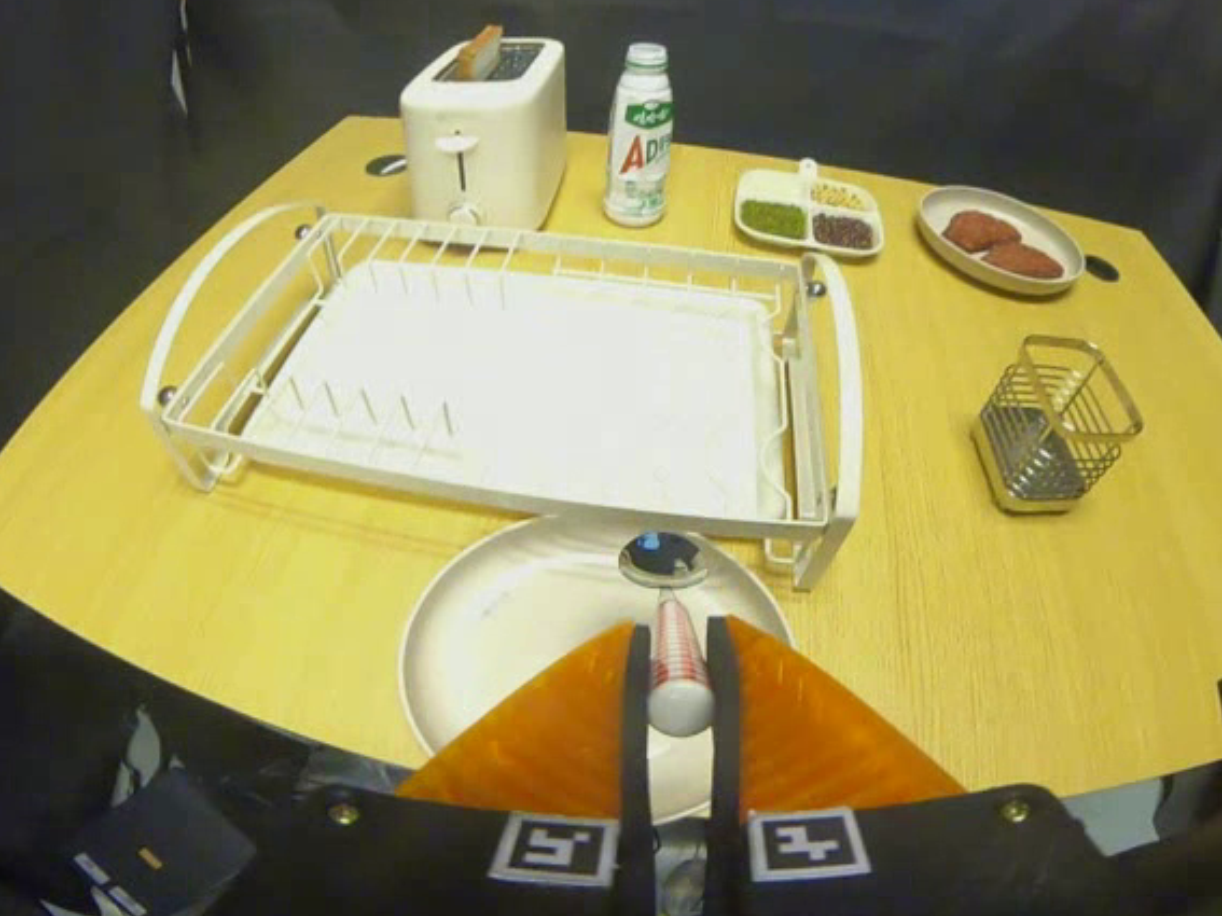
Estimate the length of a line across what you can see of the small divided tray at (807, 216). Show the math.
Physical size ≈ 16.6 cm
Edge pixels: (732, 193), (883, 222)
Size in pixels = √((883 − 732)² + (222 − 193)²) = 154 px
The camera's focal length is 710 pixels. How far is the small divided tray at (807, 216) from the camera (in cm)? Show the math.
Depth = focal length × physical size ÷ size in pixels = 710 × 16.6 ÷ 154 = 76.5 cm
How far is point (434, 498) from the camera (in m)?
0.40
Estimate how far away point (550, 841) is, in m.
0.06
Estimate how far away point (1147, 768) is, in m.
0.27
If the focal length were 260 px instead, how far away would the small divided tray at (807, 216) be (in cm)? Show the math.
Depth = focal length × physical size ÷ size in pixels = 260 × 16.6 ÷ 154 = 28.0 cm
